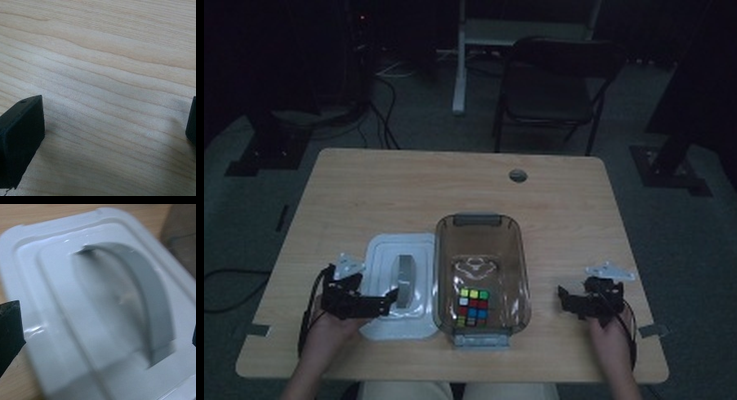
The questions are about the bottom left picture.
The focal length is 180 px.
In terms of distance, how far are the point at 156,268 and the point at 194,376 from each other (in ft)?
0.376

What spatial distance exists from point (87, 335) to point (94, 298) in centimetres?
3.7

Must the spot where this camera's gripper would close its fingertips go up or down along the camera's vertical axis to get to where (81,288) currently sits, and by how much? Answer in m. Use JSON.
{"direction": "up", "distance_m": 0.021}

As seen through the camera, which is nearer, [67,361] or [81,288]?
[67,361]

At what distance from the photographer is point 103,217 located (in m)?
0.227

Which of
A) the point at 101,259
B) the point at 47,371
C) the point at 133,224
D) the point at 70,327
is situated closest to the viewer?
the point at 47,371

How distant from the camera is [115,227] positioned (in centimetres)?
22.8

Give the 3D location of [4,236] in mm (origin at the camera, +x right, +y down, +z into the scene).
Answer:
(-98, -69, 181)

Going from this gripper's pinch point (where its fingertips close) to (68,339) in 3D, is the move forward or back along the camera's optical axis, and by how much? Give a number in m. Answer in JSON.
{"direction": "forward", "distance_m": 0.032}

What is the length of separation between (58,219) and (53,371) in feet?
0.557

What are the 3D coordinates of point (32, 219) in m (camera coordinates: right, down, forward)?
(-0.080, -0.099, 0.211)

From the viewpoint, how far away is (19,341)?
0.265 feet

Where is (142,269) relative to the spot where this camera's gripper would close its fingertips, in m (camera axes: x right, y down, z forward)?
(0.027, -0.031, 0.019)

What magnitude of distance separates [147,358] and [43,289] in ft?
0.364

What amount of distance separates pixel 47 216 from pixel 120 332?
16.8 cm

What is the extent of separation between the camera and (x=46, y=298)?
0.528ft

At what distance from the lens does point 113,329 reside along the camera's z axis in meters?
0.157

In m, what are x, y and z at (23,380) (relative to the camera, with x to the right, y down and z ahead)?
(-0.054, 0.057, 0.126)

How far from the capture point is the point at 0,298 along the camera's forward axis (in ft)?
0.506

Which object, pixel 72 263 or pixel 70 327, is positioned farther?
pixel 72 263

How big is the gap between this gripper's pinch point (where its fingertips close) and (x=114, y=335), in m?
0.047

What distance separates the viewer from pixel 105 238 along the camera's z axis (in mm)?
214

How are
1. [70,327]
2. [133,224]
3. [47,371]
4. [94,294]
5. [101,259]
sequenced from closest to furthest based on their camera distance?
[47,371], [70,327], [94,294], [101,259], [133,224]

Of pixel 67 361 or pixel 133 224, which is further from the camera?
pixel 133 224

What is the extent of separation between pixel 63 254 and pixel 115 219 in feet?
0.301

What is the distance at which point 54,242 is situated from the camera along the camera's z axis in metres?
0.198

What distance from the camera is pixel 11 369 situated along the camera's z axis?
0.128 metres
